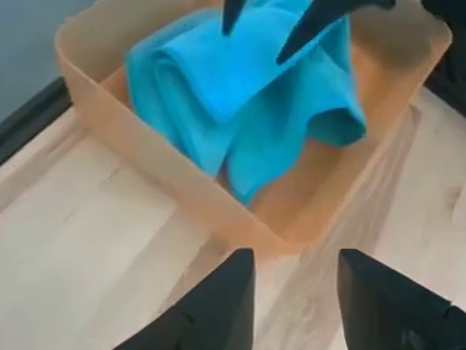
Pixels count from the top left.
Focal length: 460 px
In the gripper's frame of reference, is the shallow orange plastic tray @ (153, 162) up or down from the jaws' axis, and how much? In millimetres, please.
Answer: In gripper coordinates, the vertical correction needed to align with the shallow orange plastic tray @ (153, 162) is 26 mm down.
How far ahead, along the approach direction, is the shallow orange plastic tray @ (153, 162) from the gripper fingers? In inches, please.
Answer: 6.5 in.
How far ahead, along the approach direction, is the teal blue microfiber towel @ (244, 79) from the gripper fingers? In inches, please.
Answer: 8.3 in.
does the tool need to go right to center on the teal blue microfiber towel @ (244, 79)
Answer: no
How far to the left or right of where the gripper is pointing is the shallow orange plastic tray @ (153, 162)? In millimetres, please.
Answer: For the shallow orange plastic tray @ (153, 162): 71 mm left.
